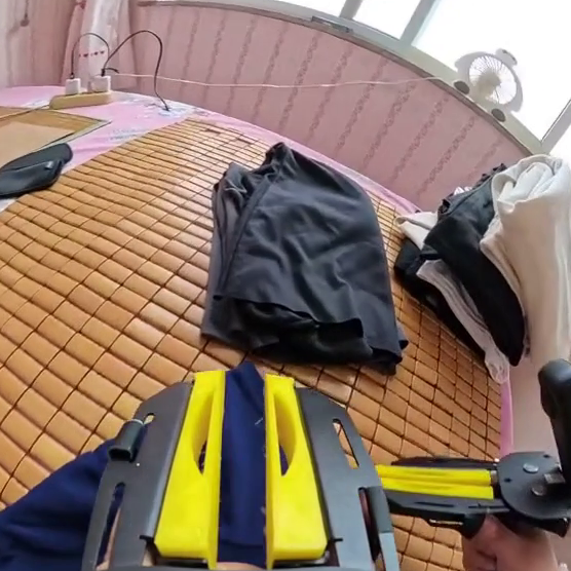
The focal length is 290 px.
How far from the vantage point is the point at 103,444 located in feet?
0.617

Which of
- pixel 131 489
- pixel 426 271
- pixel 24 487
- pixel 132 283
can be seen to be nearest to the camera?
pixel 131 489

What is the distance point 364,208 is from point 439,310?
0.773 ft

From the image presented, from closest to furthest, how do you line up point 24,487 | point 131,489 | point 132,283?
1. point 131,489
2. point 24,487
3. point 132,283

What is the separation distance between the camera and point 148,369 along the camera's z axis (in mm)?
270

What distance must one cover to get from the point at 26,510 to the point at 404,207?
93.9 cm

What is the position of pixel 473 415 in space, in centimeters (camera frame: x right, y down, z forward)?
(32.5, 19.1, 39.8)

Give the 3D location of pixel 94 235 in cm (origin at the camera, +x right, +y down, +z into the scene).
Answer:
(-27.2, -9.0, 37.4)

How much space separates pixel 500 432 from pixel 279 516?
0.564m

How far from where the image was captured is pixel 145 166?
547mm

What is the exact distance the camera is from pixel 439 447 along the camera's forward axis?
331 mm

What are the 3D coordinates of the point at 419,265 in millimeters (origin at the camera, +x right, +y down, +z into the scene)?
(235, -45, 496)

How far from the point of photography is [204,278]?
0.377m

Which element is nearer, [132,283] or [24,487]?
[24,487]

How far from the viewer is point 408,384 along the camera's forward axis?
38.2 centimetres

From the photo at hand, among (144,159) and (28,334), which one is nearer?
(28,334)

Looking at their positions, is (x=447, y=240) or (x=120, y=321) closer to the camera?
(x=120, y=321)

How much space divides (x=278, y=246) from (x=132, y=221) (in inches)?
9.27

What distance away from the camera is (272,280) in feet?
1.102

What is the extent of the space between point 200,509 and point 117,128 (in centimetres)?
88.2

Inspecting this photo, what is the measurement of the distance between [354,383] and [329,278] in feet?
0.452

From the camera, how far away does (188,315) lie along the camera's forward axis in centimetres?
33.0

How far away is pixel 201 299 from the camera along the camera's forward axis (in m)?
0.353
